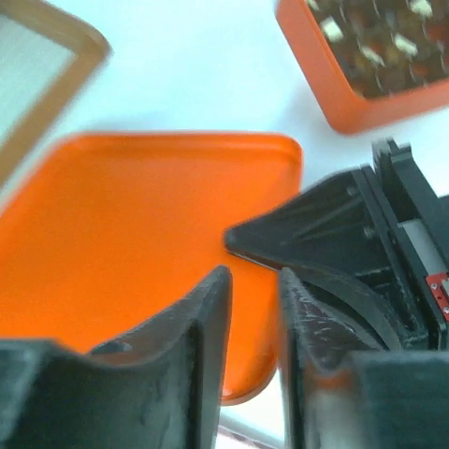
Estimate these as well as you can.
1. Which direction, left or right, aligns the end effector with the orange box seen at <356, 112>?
right
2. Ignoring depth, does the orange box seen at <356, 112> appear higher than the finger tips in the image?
yes
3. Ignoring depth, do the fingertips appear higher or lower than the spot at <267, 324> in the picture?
higher
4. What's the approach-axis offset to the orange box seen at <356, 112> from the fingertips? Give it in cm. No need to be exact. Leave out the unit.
25
